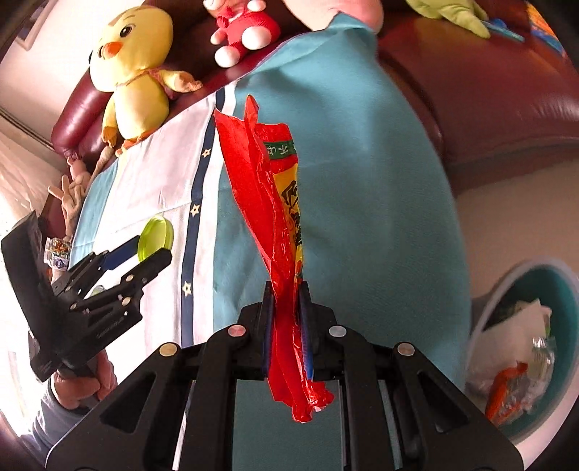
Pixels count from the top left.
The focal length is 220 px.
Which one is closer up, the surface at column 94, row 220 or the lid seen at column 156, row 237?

The lid seen at column 156, row 237.

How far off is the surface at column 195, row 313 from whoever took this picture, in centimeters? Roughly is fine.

19 cm.

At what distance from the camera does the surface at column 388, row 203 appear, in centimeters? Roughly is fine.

15 cm.

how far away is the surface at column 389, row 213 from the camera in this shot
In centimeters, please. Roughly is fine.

15 cm.

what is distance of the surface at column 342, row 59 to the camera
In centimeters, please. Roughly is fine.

19 cm.

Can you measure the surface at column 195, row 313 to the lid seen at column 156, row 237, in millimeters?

85 mm.

